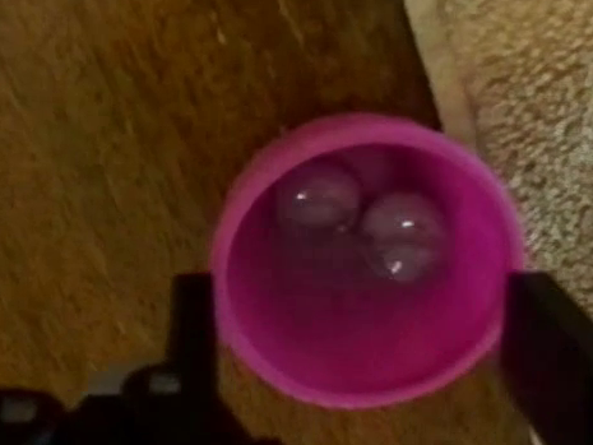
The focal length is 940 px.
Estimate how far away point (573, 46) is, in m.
0.188
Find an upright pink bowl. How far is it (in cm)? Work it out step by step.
Position in the image: (336, 327)
Edge pixels: (318, 405), (411, 121)
Size in the image = √((411 − 318)² + (405 − 121)²) = 299 px
True size ≈ 6.2 cm
Distance = focal length × true size ÷ size in the image = 940 × 6.2 ÷ 299 = 19.5 cm
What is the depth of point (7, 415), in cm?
11.4
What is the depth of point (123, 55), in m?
0.195
